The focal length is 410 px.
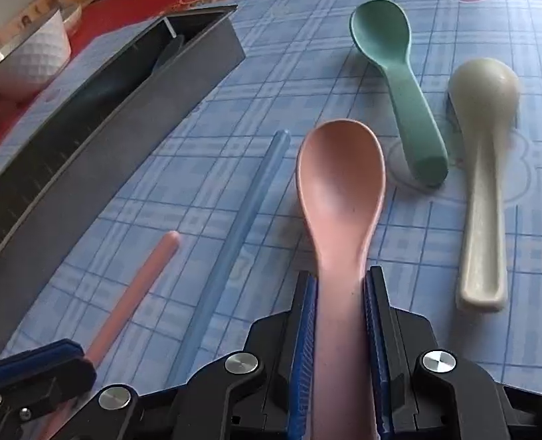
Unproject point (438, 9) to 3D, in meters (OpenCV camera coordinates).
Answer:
(0.113, -0.146, 0.240)

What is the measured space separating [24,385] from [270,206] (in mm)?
138

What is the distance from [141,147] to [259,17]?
17.0 centimetres

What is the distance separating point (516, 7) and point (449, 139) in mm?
142

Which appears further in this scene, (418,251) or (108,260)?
(108,260)

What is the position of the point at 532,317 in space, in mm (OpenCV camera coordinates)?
(84, 34, 112)

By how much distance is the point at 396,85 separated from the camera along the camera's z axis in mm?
174

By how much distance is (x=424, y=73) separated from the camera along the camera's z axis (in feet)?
0.67

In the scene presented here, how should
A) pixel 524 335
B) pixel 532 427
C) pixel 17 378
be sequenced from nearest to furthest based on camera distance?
pixel 532 427 → pixel 524 335 → pixel 17 378

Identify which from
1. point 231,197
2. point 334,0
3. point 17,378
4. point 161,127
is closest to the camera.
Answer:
point 17,378

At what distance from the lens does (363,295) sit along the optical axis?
11.2 cm

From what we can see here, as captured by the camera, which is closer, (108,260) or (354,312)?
(354,312)

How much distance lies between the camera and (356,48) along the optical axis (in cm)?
24.2

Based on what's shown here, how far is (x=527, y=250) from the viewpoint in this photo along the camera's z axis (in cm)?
12.5

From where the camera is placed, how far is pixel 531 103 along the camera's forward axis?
162 mm

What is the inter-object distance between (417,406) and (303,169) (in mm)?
98

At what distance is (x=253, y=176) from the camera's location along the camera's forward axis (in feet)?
0.67

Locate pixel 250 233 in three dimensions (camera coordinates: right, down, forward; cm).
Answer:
(-0.9, 0.6, 18.2)

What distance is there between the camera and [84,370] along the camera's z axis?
0.16m

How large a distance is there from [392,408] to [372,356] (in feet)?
0.07

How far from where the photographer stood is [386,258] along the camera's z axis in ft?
0.49

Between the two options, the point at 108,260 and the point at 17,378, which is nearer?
the point at 17,378

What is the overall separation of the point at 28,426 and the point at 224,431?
0.556 feet
